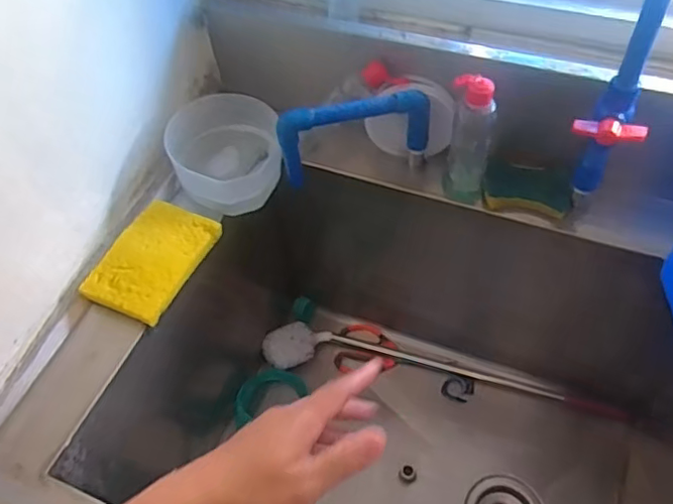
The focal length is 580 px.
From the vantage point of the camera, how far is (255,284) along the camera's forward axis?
40.19 inches

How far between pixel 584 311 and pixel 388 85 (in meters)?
0.744

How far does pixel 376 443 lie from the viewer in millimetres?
375

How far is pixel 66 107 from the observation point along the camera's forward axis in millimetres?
606

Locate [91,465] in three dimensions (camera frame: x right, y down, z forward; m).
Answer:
(-0.256, 0.223, 0.604)

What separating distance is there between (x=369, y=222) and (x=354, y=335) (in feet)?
0.684

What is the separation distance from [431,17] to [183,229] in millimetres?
411

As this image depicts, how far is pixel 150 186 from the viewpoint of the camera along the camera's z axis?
2.426 feet

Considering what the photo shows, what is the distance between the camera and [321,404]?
399 millimetres

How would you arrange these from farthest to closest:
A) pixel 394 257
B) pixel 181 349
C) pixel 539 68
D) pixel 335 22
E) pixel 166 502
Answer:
pixel 394 257 > pixel 181 349 > pixel 335 22 > pixel 539 68 > pixel 166 502

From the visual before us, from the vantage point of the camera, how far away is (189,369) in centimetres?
96.8

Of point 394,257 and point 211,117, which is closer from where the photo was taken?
point 211,117

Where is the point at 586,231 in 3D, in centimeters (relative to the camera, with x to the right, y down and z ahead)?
(30.5, -2.5, 70.7)

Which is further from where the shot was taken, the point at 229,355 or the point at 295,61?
the point at 229,355

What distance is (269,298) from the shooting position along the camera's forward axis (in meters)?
1.039

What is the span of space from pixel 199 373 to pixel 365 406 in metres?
0.590

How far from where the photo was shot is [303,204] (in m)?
1.024

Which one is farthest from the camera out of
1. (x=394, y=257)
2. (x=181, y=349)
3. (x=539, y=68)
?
(x=394, y=257)

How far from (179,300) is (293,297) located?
0.214m

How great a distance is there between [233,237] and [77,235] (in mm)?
347

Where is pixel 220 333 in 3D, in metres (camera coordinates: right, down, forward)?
(-0.199, 0.140, 0.996)

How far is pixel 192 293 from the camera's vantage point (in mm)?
947

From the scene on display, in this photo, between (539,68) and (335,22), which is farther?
(335,22)
